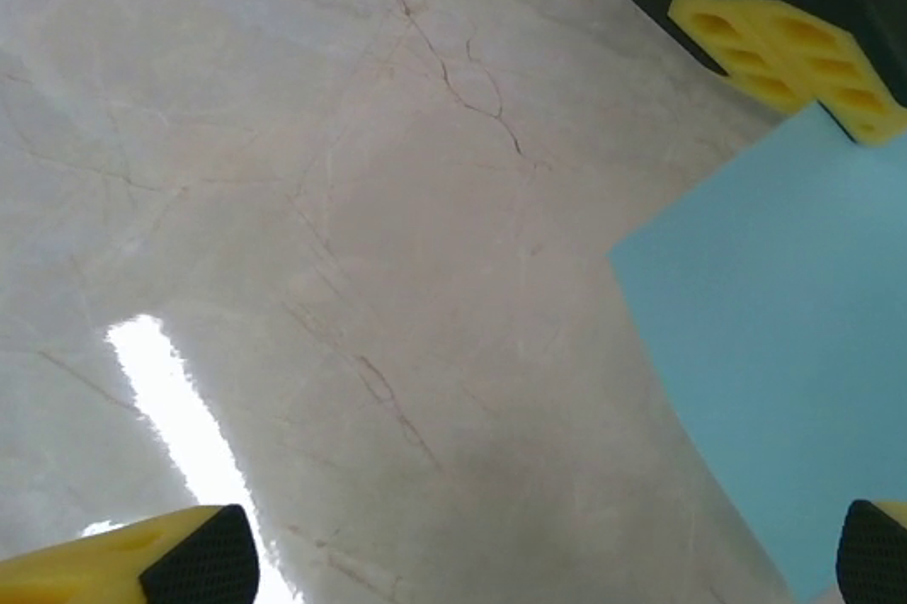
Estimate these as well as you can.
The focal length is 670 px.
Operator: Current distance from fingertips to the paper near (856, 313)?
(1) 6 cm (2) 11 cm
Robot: 2
